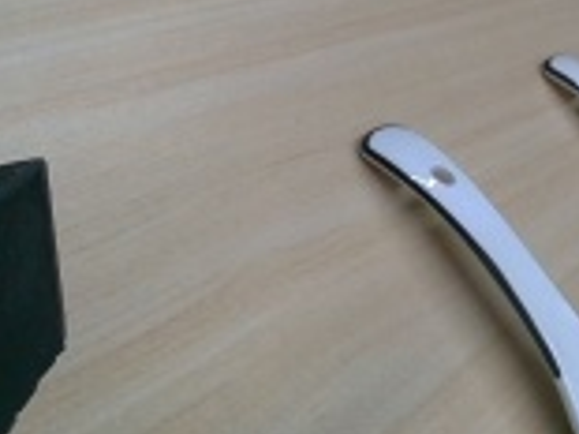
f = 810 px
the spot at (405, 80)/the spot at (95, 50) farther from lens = the spot at (405, 80)
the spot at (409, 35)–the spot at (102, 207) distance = 112 mm
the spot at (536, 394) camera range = 182 mm
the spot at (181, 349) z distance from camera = 146 mm
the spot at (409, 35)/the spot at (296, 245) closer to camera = the spot at (296, 245)
